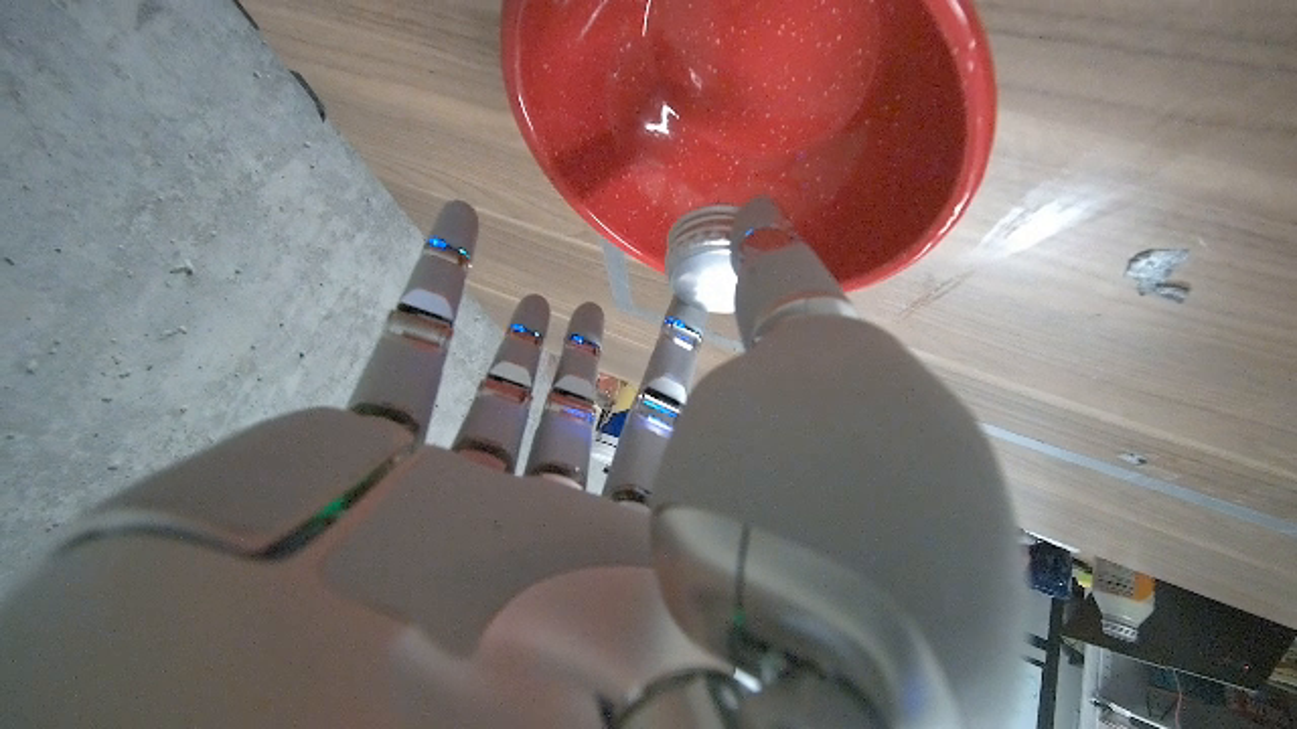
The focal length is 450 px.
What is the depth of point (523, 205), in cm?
33.7
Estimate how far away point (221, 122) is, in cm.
27.7
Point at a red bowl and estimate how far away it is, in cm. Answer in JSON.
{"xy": [890, 122], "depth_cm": 16.6}
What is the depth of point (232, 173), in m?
0.29
